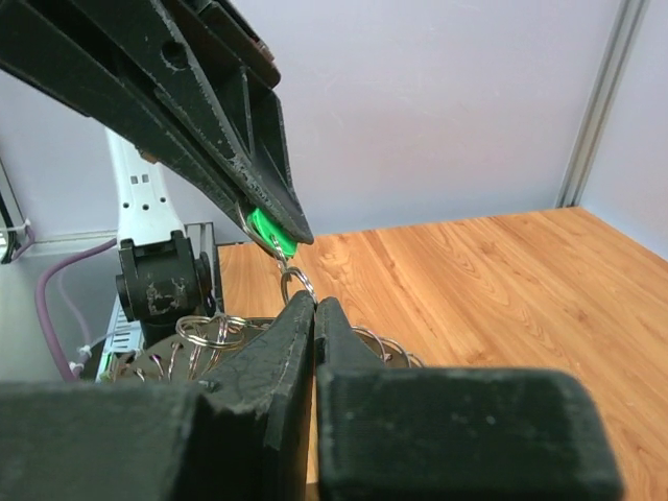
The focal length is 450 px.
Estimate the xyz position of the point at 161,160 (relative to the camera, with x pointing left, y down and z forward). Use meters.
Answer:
(0.062, -0.033, 0.161)

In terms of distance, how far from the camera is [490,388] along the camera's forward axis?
0.03m

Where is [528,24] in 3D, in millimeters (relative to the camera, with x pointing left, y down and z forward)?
(-320, -372, 728)

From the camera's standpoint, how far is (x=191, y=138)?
16.0 cm

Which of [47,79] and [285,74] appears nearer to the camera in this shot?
[47,79]

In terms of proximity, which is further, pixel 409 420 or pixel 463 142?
pixel 463 142

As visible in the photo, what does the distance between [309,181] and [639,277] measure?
54.5 cm

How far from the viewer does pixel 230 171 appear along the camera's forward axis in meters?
0.16

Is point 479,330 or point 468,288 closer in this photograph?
point 479,330

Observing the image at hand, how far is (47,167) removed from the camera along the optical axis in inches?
26.27

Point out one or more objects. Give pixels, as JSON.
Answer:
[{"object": "small ring", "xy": [291, 280]}]

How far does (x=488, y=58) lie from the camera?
74.3 centimetres

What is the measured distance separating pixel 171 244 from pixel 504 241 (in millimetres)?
552

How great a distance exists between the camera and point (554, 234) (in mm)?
788

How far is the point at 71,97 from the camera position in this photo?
14.7cm

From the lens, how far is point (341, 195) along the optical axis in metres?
0.81

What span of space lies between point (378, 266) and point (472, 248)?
171 millimetres

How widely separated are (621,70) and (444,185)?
365 millimetres
